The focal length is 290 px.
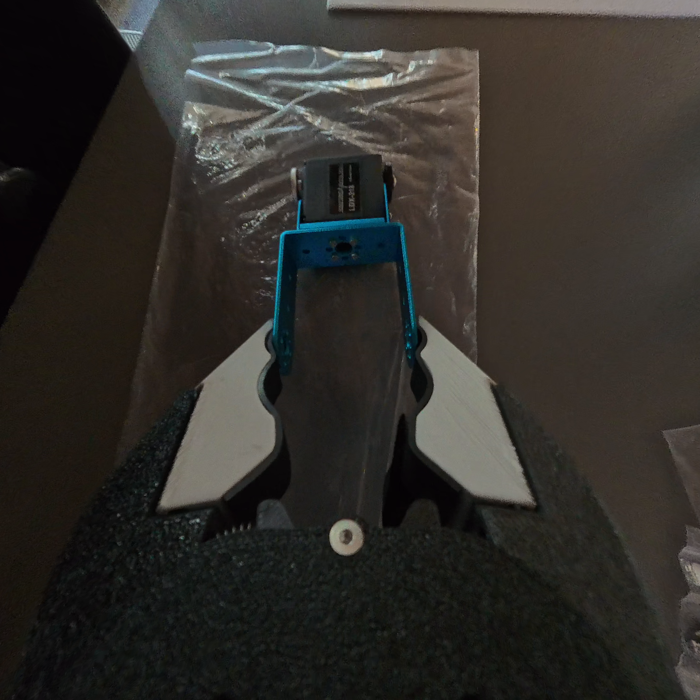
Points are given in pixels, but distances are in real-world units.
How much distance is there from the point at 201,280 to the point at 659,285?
0.24 meters

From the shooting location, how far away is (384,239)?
0.449 ft

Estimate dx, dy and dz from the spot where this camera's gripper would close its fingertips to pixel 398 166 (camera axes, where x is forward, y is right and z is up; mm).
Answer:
(17, 29, 90)

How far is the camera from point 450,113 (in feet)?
0.57

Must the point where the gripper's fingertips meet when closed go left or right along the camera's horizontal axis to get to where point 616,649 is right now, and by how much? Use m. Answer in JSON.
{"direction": "right", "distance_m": 0.039}

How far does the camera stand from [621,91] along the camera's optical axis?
0.17 m

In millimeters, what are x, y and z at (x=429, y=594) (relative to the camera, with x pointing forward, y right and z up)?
(45, 12, -37)

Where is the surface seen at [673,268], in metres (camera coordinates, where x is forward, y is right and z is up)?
(0.153, 0.169, 0.043)

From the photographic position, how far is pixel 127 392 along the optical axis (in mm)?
152

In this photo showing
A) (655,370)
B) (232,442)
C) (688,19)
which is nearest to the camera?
(232,442)

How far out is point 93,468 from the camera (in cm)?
14.6

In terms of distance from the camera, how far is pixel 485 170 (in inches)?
6.56

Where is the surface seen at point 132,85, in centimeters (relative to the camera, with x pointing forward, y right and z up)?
(18.5, -13.7, 16.6)

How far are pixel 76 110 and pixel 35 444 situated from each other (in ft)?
0.64

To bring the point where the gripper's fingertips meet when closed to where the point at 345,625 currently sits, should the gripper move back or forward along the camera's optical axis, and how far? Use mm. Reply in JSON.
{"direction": "back", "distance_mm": 110}

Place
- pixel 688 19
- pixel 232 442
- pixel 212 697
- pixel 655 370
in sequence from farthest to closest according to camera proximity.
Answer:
1. pixel 688 19
2. pixel 655 370
3. pixel 232 442
4. pixel 212 697

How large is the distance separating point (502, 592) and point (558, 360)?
13.5 cm

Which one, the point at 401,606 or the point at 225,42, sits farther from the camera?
the point at 225,42

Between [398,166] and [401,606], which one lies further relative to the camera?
[398,166]

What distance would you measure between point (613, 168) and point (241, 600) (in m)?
0.25

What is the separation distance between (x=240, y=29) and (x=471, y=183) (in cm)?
18.0

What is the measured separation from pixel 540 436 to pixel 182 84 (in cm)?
26.6

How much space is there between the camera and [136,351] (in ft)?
0.51

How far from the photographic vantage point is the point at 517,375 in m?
0.15

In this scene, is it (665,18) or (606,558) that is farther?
(665,18)

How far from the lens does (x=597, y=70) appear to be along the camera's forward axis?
0.572 ft

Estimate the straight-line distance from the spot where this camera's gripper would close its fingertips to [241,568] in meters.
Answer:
0.12
